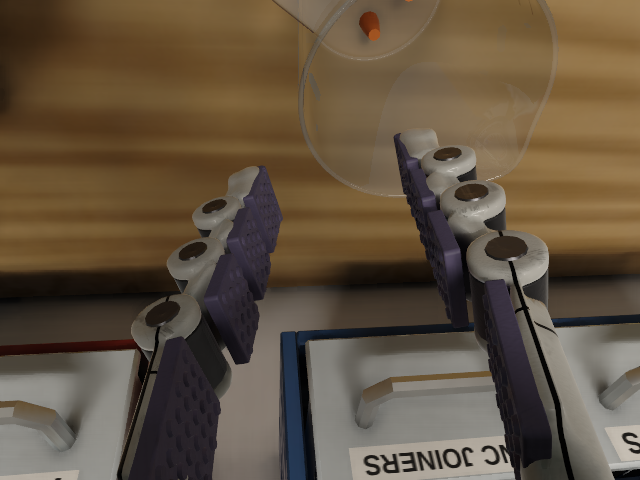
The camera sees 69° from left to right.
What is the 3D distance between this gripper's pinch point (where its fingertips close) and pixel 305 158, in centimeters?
27.1

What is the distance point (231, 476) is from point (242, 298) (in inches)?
13.81

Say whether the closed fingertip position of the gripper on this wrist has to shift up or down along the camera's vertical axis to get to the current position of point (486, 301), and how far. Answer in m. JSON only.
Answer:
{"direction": "down", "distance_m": 0.023}

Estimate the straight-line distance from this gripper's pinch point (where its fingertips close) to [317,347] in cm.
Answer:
14.0

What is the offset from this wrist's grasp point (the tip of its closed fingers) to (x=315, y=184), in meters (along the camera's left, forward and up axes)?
(0.009, 0.287, 0.040)

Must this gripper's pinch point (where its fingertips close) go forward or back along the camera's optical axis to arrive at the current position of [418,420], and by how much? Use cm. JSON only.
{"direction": "forward", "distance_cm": 9.3}

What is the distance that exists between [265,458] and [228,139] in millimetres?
283

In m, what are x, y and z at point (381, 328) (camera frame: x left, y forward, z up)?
(-0.038, 0.289, -0.055)

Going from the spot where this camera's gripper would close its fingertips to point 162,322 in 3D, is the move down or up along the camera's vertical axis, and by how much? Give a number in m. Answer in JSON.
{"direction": "down", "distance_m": 0.029}

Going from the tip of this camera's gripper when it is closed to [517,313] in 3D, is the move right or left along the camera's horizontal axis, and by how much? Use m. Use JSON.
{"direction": "right", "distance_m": 0.028}

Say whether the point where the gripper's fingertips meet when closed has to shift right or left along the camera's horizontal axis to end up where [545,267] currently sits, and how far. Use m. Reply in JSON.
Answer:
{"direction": "right", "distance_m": 0.037}

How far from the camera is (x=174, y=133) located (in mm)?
381

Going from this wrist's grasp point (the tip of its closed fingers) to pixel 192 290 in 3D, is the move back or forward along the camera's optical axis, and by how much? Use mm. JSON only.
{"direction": "back", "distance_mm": 40}

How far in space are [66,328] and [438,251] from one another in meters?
0.501

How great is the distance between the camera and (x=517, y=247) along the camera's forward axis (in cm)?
8.9

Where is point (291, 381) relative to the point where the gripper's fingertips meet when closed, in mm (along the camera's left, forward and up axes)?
(21, 112, -91)

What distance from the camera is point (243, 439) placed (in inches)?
16.84

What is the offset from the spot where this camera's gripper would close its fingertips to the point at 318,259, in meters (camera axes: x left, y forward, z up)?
(0.007, 0.366, -0.033)

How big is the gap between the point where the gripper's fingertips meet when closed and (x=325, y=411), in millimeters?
137

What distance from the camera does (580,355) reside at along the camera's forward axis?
27.6cm
